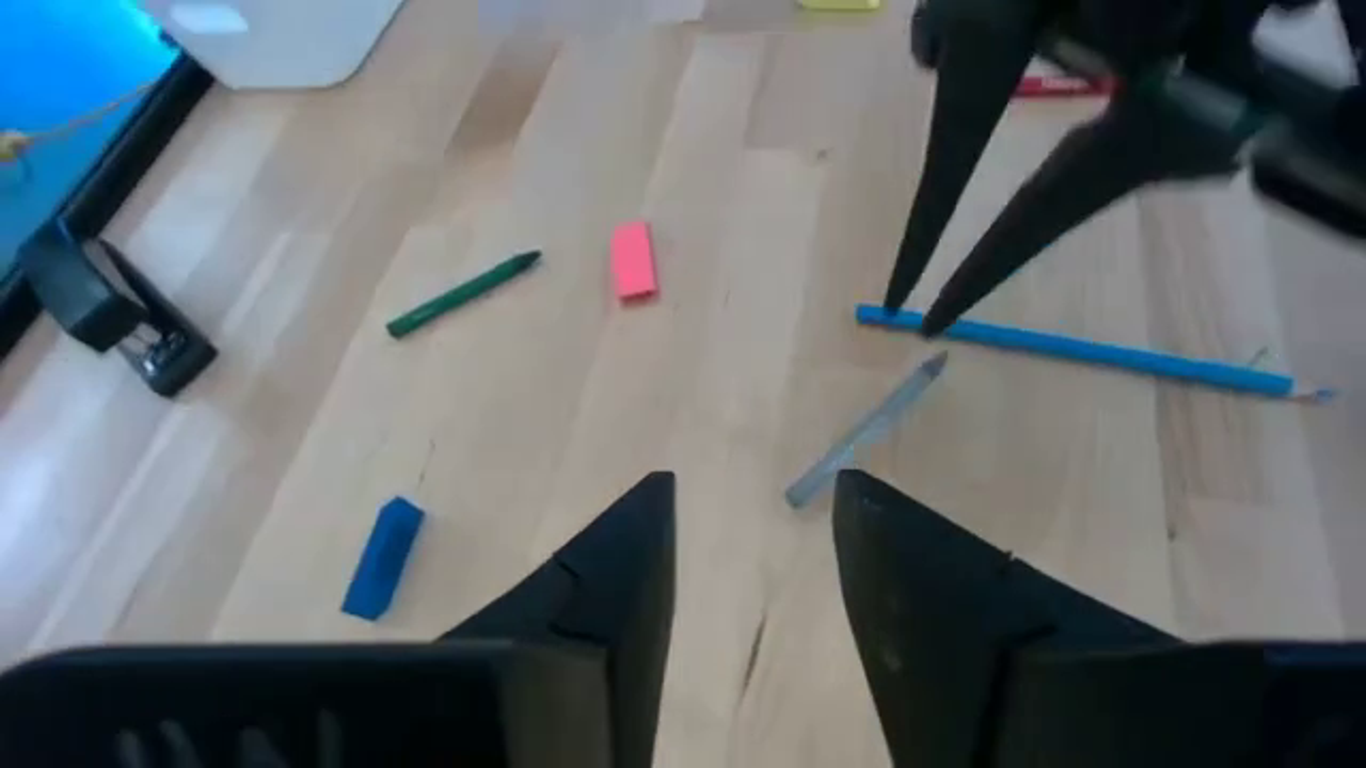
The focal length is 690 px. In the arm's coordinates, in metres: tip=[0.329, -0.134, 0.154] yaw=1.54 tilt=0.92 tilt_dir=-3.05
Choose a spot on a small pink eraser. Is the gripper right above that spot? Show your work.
Small pink eraser: pixel (632, 254)
Going straight down, the gripper lands at: (793, 686)
Offset right in the image ≈ -0.063 m
Offset up in the image ≈ 0.203 m
Image right, in the arm's axes = (cos(yaw), sin(yaw)) = (cos(1.54), sin(1.54)) = (0.031, 1.000)
Image up, in the arm's axes = (-sin(yaw), cos(yaw)) = (-1.000, 0.031)
Move = offset right × image right + offset up × image up = -0.063 × (0.031, 1.000) + 0.203 × (-1.000, 0.031) = (-0.205, -0.057) m
New position = tip + move = (0.329, -0.134) + (-0.205, -0.057) = (0.124, -0.191) m
Length of the move = √((-0.205)² + (-0.057)²) = 0.213 m
Lined up (within 0.02 m)? 0.213 ≥ 0.02, so no
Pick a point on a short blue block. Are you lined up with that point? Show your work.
Short blue block: pixel (376, 577)
Going straight down, the gripper lands at: (793, 686)
Offset right in the image ≈ -0.165 m
Offset up in the image ≈ 0.045 m
Image right, in the arm's axes = (cos(yaw), sin(yaw)) = (cos(1.54), sin(1.54)) = (0.031, 1.000)
Image up, in the arm's axes = (-sin(yaw), cos(yaw)) = (-1.000, 0.031)
Move = offset right × image right + offset up × image up = -0.165 × (0.031, 1.000) + 0.045 × (-1.000, 0.031) = (-0.050, -0.164) m
New position = tip + move = (0.329, -0.134) + (-0.050, -0.164) = (0.279, -0.298) m
Length of the move = √((-0.050)² + (-0.164)²) = 0.171 m
Lined up (within 0.02 m)? 0.171 ≥ 0.02, so no
